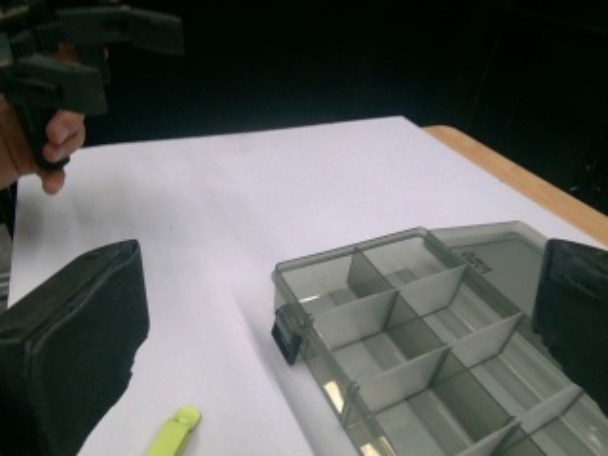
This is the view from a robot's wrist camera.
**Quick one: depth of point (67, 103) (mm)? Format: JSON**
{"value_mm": 214}

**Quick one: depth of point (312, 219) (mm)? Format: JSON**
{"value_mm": 393}

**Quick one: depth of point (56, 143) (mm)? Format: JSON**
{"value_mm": 287}

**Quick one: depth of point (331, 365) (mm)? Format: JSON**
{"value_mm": 222}

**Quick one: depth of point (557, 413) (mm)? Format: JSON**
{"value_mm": 236}

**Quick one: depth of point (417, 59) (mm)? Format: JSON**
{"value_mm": 1252}

